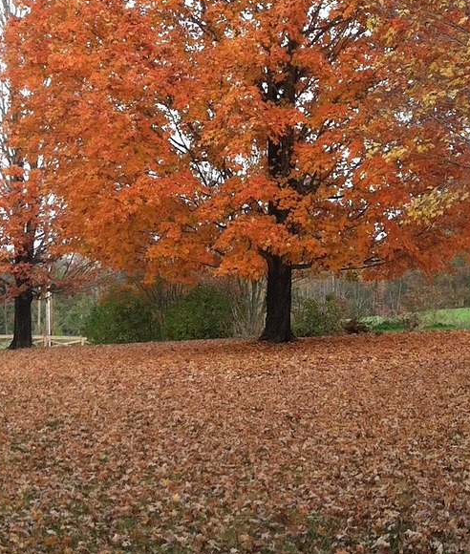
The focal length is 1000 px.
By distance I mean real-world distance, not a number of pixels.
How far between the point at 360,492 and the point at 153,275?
9.38 metres

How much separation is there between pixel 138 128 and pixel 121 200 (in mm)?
1255

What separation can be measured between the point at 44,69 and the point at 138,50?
2.75 meters

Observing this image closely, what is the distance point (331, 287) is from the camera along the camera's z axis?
111 ft

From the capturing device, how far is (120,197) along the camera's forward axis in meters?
14.7

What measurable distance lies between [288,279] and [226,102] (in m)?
4.58

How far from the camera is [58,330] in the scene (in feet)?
136

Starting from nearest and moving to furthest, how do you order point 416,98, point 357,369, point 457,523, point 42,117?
1. point 457,523
2. point 416,98
3. point 357,369
4. point 42,117

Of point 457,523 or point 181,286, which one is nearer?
point 457,523

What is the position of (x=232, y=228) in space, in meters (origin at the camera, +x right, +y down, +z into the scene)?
(-0.03, -0.71, 14.49)

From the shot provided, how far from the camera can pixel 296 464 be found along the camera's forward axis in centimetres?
863

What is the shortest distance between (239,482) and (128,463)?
1.23 metres

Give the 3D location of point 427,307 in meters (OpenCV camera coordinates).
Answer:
(5.52, 0.86, 28.38)

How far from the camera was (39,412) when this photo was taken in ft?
38.2

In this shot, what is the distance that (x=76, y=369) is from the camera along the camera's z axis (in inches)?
630

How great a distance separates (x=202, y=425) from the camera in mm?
10382

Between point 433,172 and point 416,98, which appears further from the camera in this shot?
point 433,172

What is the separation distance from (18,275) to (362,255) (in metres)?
9.97

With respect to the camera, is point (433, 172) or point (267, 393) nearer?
point (267, 393)

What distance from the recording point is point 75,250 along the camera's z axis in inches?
821

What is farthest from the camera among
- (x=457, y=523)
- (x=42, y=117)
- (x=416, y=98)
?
(x=42, y=117)

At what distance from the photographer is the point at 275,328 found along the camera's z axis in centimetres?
1831

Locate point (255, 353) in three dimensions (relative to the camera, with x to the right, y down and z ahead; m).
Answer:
(0.35, 1.26, 16.69)
